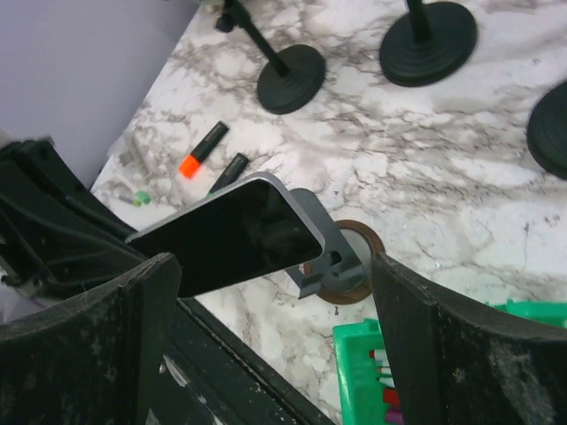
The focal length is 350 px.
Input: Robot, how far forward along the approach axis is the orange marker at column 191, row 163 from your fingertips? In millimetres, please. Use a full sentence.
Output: Measured along the approach axis, the fingertips are short of the orange marker at column 191, row 163 by 338 mm.
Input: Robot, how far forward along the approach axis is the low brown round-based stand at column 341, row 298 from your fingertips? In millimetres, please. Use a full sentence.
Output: Measured along the approach axis, the fingertips are short of the low brown round-based stand at column 341, row 298 by 89 mm.
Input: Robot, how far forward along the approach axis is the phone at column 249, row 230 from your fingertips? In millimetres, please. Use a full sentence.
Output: Measured along the approach axis, the fingertips are short of the phone at column 249, row 230 by 57 mm.
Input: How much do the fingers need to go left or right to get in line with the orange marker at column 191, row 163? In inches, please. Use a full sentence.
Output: Relative to the jaws, the side-to-side position of the orange marker at column 191, row 163 is 5.6 in left.
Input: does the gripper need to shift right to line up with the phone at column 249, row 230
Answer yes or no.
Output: No.
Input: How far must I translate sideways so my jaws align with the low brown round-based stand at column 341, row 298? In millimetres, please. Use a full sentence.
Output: Seen from the wrist camera, the low brown round-based stand at column 341, row 298 is offset from the fingertips by 65 mm right.
